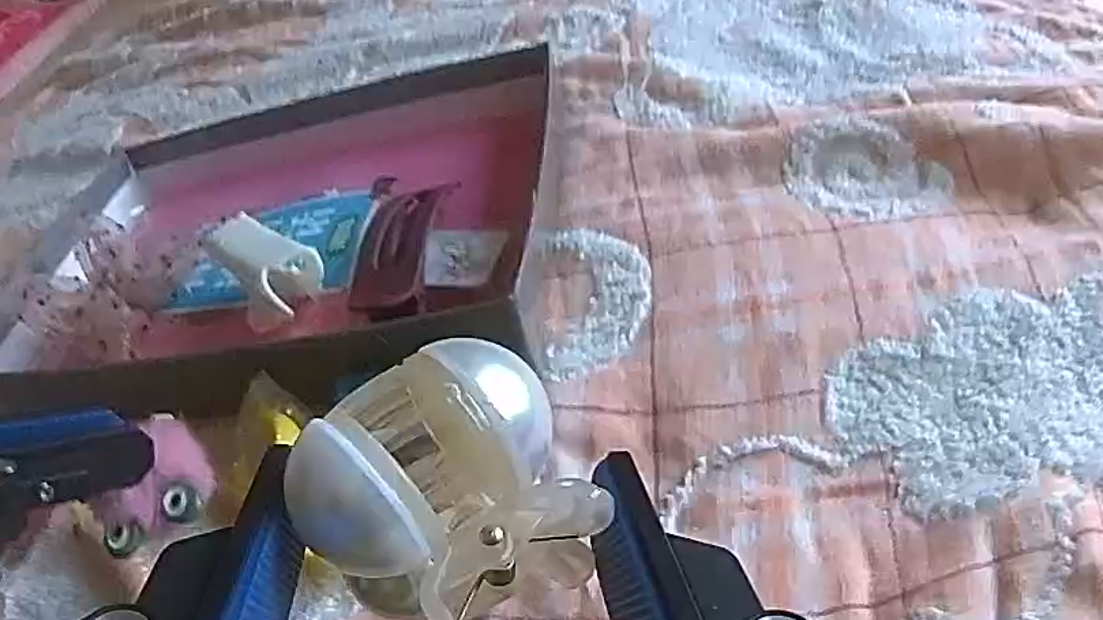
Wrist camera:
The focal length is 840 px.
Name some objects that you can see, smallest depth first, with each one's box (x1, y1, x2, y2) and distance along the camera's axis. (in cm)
yellow plastic wrapper: [213, 372, 316, 522]; 29.8 cm
blue packet: [164, 191, 380, 313]; 43.2 cm

